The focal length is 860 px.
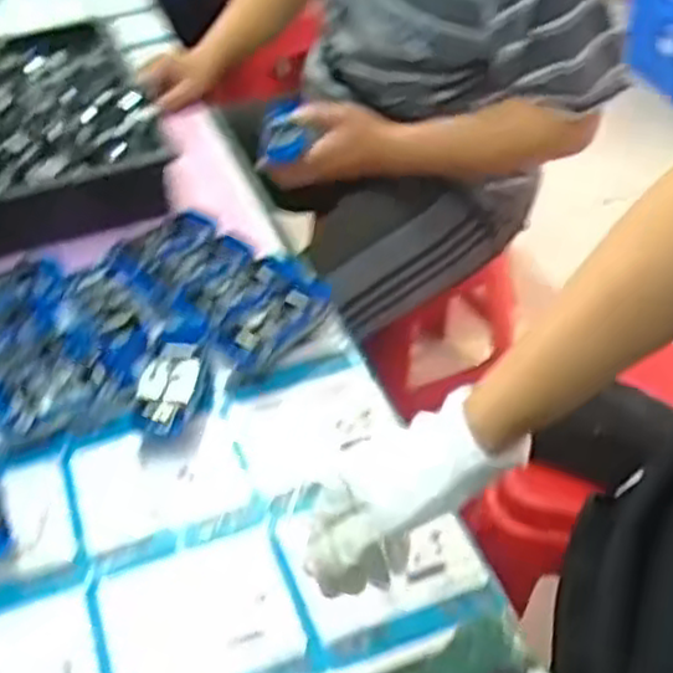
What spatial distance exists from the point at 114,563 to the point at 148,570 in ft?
0.097

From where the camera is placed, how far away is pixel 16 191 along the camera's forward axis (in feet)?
3.098

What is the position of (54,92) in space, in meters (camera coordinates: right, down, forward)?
(-0.346, -0.298, 1.036)

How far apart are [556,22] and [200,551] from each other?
69.7cm

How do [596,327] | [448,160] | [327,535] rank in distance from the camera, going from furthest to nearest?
[448,160] → [327,535] → [596,327]

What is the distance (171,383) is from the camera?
0.780 m

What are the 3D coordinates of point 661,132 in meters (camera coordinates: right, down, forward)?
(0.824, -0.519, 2.208)

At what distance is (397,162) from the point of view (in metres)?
1.026

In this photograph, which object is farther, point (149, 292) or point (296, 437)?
point (149, 292)

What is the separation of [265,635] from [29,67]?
0.864 m

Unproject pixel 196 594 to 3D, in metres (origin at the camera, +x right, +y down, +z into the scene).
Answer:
(-0.107, 0.197, 0.651)

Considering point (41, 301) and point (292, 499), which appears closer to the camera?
point (292, 499)

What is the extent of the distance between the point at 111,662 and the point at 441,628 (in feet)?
0.783

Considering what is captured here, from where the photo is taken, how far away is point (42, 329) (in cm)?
86.5

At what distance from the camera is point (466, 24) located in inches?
40.61

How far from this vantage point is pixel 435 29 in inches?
40.97

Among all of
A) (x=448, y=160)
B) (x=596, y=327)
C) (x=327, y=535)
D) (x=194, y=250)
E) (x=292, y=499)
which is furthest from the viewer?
(x=448, y=160)

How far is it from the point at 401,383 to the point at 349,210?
73.1 centimetres

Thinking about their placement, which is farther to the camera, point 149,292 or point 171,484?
point 149,292

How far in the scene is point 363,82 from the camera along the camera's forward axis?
1.164 metres

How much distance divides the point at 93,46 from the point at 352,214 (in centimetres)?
44.3

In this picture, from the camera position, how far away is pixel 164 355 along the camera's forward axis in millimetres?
792

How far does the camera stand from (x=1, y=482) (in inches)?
27.93
